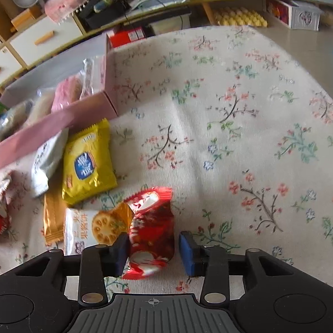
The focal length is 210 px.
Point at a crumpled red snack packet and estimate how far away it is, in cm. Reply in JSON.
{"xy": [151, 225], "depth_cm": 12.3}
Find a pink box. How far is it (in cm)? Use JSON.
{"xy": [42, 136], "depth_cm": 24.4}
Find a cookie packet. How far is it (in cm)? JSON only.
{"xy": [89, 228], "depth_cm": 17.1}
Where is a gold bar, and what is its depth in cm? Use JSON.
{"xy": [53, 217], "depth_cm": 19.7}
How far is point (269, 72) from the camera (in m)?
0.213
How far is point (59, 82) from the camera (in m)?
0.334
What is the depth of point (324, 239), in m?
0.125
